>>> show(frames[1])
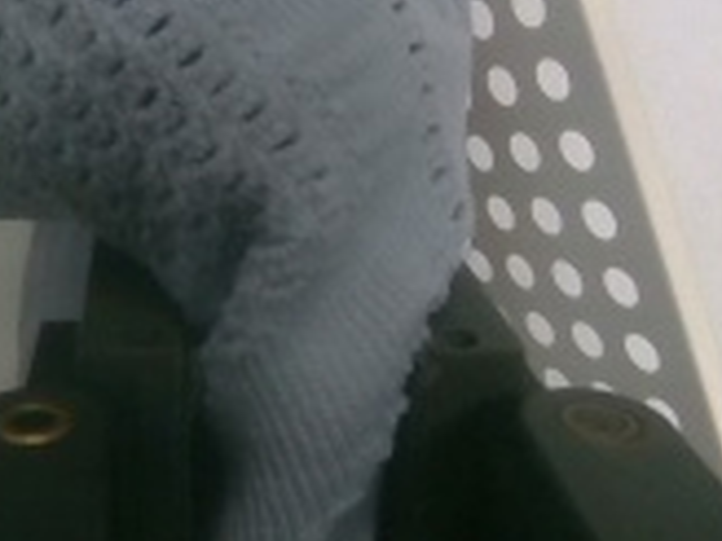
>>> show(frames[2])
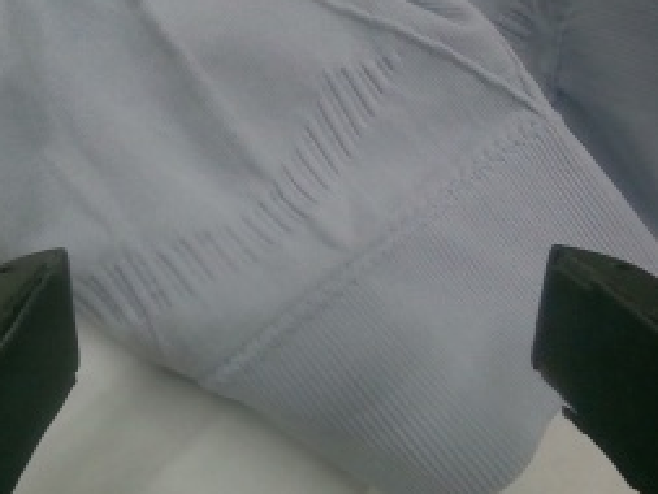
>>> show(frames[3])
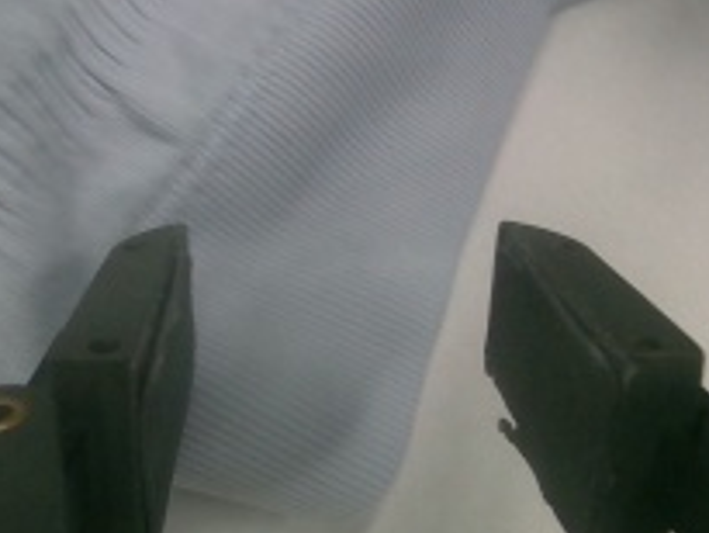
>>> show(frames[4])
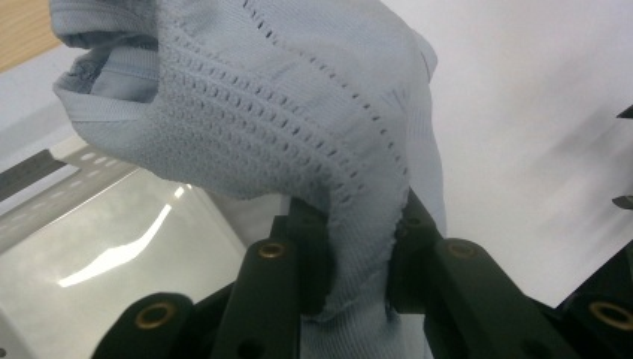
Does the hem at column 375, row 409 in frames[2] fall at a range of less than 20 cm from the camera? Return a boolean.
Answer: True
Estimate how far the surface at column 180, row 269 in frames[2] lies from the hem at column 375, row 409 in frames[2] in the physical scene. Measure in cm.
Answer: 5.5 cm.
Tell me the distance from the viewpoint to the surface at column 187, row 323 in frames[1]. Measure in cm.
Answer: 8.5 cm.
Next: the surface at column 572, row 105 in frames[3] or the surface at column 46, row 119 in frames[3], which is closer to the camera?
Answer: The surface at column 46, row 119 in frames[3].
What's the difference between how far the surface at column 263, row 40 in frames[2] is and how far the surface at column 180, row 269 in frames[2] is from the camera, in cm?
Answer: 2.2 cm.
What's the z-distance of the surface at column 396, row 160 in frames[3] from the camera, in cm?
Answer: 14.1 cm.
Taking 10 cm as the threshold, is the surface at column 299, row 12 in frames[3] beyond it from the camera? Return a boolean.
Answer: True
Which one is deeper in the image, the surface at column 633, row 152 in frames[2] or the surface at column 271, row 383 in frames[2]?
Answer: The surface at column 633, row 152 in frames[2].
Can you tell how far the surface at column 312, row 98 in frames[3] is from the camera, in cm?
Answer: 12.6 cm.
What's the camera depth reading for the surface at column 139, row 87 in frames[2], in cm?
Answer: 14.3 cm.
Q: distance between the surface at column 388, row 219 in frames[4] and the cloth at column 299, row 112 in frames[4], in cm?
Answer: 3.5 cm.
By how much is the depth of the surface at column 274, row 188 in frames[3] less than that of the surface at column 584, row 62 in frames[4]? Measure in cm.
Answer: 27.2 cm.
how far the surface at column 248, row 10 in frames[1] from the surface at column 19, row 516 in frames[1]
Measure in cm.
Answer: 4.4 cm.
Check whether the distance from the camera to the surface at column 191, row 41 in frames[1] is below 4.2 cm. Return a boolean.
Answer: False
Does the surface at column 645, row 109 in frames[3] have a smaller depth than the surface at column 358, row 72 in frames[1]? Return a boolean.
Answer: False
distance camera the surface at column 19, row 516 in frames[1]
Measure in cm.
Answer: 6.0 cm.
